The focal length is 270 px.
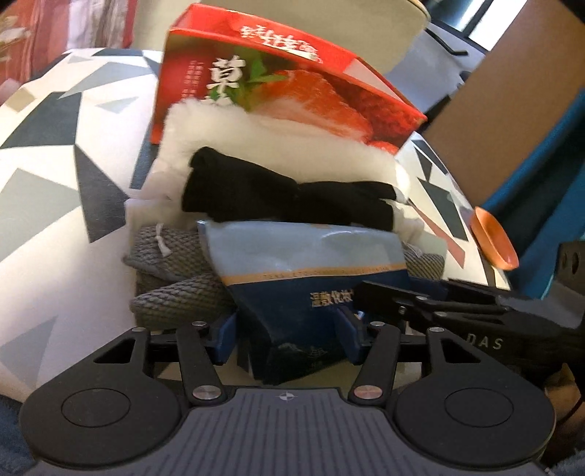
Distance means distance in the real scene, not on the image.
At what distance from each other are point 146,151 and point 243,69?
4.96 inches

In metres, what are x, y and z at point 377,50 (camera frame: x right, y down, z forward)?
(0.194, -0.425, 0.456)

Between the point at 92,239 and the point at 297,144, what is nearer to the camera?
the point at 92,239

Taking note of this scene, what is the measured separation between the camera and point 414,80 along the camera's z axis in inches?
44.50

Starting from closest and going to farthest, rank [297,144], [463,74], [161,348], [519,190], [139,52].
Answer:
[161,348]
[297,144]
[139,52]
[519,190]
[463,74]

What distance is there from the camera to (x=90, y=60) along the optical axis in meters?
0.305

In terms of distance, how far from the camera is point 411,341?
9.0 centimetres

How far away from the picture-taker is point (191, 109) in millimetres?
169

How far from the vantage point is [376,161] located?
0.244 m

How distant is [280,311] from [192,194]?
9.5 centimetres

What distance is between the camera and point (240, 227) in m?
0.160

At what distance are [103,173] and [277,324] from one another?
0.209 meters

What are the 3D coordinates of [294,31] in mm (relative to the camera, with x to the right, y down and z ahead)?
(9, -350, 342)

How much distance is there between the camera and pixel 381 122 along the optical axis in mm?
283

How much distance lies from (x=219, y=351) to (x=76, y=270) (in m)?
0.141

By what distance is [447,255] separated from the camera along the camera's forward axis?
1.171ft

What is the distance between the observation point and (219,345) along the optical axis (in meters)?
0.095

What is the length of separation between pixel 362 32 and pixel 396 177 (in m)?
0.384

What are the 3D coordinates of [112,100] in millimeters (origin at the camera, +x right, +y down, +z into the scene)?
(-231, -192, 265)

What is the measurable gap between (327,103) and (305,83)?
3.5 cm

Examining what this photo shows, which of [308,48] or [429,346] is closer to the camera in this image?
[429,346]

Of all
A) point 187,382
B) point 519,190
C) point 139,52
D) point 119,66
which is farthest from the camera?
point 519,190

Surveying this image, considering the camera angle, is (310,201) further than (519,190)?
No
